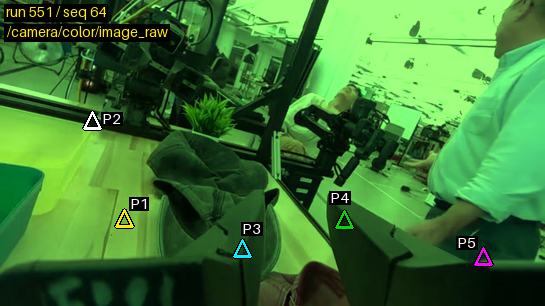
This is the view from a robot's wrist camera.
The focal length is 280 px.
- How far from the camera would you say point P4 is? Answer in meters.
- 0.086 m, roughly.
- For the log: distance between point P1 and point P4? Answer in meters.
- roughly 0.322 m
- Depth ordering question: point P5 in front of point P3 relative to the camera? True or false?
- false
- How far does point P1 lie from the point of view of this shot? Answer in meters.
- Somewhere near 0.330 m.
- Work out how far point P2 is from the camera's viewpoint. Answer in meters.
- Around 0.602 m.
